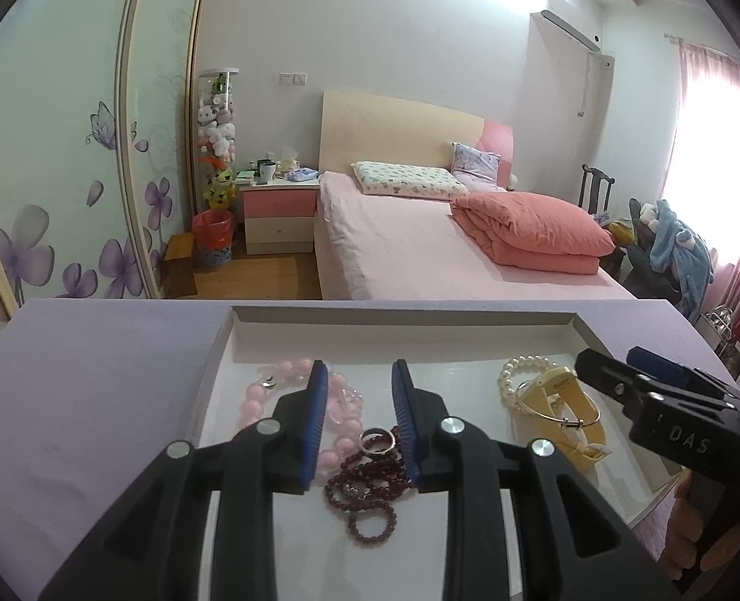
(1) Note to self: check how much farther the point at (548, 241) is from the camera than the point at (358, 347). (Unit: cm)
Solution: Approx. 81.4 centimetres.
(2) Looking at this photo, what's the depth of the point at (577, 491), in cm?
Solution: Approx. 4.9 centimetres.
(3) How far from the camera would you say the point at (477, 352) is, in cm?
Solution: Approx. 24.6 centimetres.
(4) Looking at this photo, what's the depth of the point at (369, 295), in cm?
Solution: Approx. 85.5 centimetres.
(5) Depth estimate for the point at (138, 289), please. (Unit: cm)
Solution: Approx. 111.7 centimetres.
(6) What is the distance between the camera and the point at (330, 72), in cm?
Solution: Approx. 154.6 centimetres.
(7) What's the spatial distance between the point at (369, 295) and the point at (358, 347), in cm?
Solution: Approx. 62.6 centimetres.
